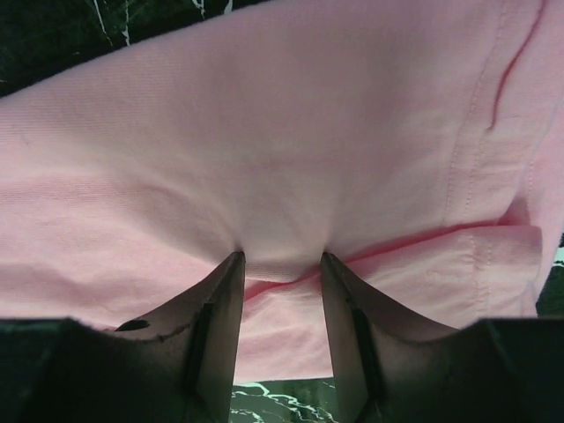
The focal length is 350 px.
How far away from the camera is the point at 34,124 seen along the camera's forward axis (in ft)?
0.327

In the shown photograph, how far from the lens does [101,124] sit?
0.101 metres

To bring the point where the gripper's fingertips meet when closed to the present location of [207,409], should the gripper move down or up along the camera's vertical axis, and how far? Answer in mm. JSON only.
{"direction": "down", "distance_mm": 26}

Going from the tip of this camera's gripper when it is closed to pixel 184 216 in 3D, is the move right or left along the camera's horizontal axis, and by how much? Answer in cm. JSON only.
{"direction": "left", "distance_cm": 3.6}

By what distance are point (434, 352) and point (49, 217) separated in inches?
5.60

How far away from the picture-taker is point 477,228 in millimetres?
126

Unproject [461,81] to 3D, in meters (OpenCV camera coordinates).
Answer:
(0.048, -0.036, 0.093)

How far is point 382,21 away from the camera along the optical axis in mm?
84

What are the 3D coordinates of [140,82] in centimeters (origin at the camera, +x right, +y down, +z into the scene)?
(-4.0, -3.6, 9.4)

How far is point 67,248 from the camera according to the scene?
0.477 feet

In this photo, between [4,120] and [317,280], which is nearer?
[4,120]

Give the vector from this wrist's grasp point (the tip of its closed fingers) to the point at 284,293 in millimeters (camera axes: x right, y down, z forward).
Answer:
(1, 16, 9)

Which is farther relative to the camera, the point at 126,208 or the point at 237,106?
the point at 126,208

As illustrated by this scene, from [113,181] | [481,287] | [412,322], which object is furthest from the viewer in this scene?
[481,287]

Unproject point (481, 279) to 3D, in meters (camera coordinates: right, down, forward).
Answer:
(0.081, 0.027, 0.141)

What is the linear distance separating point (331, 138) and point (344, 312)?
5.2 cm

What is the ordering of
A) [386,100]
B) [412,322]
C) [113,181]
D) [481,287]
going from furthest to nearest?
[481,287]
[113,181]
[386,100]
[412,322]

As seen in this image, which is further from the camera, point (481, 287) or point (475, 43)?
point (481, 287)

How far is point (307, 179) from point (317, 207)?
14 millimetres

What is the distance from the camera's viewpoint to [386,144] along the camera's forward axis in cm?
10.6

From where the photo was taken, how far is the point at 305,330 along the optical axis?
18.1cm

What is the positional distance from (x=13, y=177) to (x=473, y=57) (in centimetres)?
14.7

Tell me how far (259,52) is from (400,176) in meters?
0.059

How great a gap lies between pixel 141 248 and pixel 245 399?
8.05 inches

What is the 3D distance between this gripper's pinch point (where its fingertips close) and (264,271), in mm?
10

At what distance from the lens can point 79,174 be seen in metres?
0.116

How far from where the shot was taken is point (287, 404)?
11.77 inches
